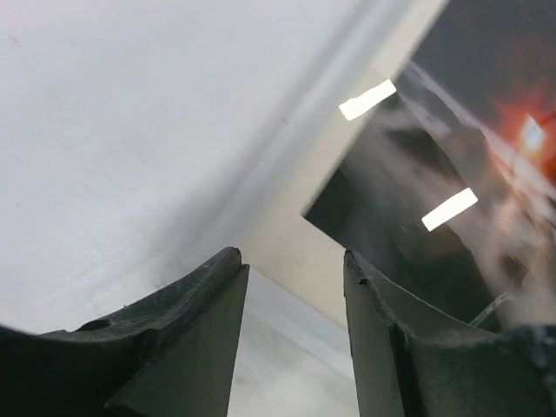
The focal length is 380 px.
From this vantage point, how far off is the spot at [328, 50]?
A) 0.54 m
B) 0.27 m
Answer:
B
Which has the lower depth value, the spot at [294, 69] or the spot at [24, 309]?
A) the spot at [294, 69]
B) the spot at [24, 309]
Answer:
B
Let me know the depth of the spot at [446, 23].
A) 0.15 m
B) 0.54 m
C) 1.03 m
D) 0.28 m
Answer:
D
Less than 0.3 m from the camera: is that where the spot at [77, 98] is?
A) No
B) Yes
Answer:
B
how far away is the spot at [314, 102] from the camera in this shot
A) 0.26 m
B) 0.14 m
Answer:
A
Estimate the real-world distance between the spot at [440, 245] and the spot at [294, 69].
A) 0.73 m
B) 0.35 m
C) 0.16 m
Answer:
C
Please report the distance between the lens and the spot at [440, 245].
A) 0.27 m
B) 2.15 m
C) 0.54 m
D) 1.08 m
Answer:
A
